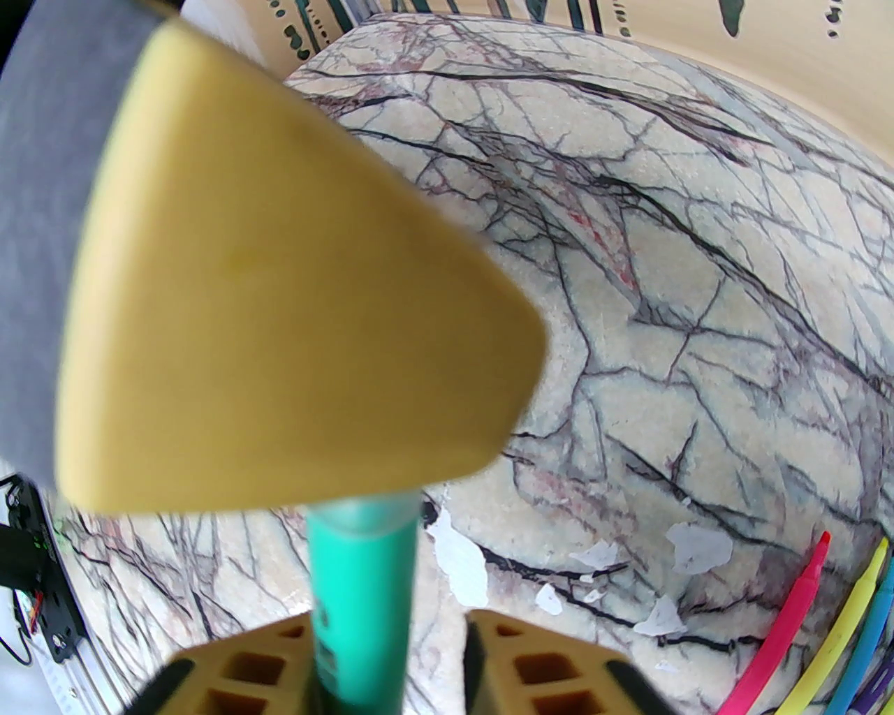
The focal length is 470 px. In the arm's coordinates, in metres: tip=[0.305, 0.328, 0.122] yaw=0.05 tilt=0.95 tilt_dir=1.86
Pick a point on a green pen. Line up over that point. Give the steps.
Green pen: pixel (359, 600)
Spot straight below the gripper: (412, 594)
Error right in the picture ≈ 0.007 m, ignoring height (the point only appears left of the landing spot because of the viewpoint)
Error up in the picture ≈ 0.002 m
Picture right, in the arm's axes = (cos(yaw), sin(yaw)) = (cos(0.05), sin(0.05)) = (0.999, 0.050)
Picture up, in the arm's axes = (-sin(yaw), cos(yaw)) = (-0.050, 0.999)
Move = error right · picture right + error up · picture up = 0.007 · (0.999, 0.050) + 0.002 · (-0.050, 0.999) = (0.007, 0.002) m
Goal = tip + move = (0.305, 0.328) + (0.007, 0.002) = (0.312, 0.330) m
Distance to move = √(0.007² + 0.002²) = 0.007 m
Lined up already (within 0.02 m)? 0.007 < 0.02, so yes
